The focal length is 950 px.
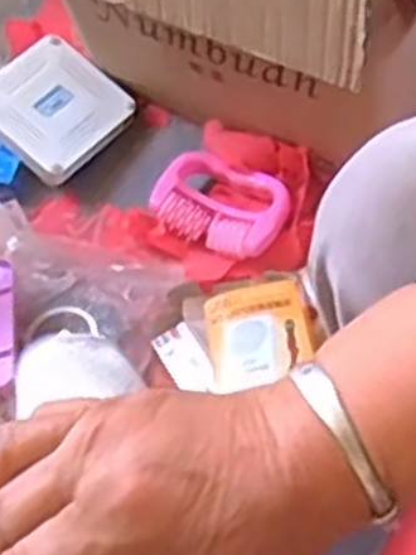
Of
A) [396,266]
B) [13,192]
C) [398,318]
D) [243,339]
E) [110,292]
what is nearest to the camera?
[398,318]

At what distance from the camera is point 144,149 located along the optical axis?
103.4cm

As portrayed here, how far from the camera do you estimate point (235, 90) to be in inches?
35.63

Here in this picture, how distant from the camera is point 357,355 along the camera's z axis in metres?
0.316

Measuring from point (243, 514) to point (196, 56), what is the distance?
66.2 centimetres

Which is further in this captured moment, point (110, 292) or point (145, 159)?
point (145, 159)

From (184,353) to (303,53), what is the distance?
30.3 centimetres

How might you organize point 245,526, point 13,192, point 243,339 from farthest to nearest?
point 13,192 > point 243,339 > point 245,526

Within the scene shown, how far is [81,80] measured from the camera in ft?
3.366

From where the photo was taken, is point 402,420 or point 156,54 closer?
point 402,420

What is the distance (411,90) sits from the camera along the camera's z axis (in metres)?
0.890

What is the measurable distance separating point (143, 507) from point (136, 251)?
0.689 metres

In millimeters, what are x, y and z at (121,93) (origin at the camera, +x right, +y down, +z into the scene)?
(-92, -197, 1028)

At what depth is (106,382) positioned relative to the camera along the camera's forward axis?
15.15 inches

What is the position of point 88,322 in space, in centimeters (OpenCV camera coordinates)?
(-11.0, 4.2, 91.1)

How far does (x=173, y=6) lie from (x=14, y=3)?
0.403 m

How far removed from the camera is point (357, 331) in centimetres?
32.5

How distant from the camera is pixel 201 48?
87.0 centimetres

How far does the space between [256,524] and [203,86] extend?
691 millimetres

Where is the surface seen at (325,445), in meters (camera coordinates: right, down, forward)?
(0.037, 0.053, 0.298)

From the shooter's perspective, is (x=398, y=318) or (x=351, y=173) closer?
(x=398, y=318)

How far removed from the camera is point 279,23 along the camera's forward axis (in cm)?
72.7
